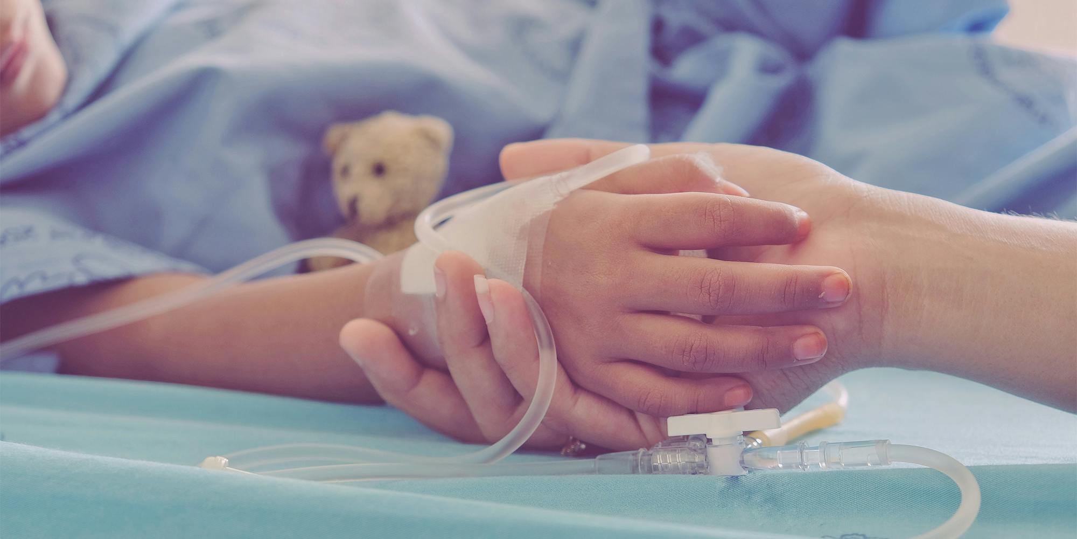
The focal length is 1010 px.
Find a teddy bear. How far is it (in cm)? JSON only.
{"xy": [384, 178], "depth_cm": 46.7}
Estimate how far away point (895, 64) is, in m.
0.468
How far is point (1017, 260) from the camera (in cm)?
28.7
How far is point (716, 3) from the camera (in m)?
0.536
